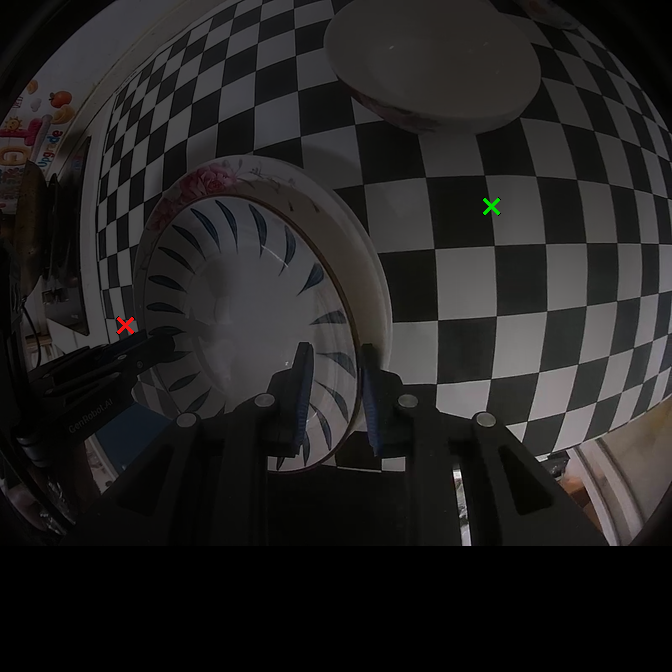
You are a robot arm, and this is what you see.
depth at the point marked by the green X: 13.5 cm.
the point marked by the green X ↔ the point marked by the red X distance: 39.1 cm.
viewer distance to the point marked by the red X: 24.6 cm.
